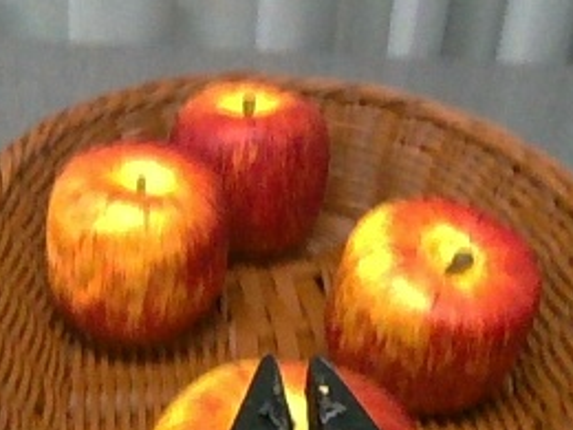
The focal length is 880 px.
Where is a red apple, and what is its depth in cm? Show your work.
Position in the image: (135, 221)
Opposite edges: (136, 142), (136, 345)
Apparent size = 345 − 142 = 203 px
Actual size ≈ 7.5 cm
Depth = focal length × actual size ÷ apparent size = 880 × 7.5 ÷ 203 = 32.5 cm
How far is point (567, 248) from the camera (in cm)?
32.5
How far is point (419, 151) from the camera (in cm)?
40.1
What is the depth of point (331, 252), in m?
0.391
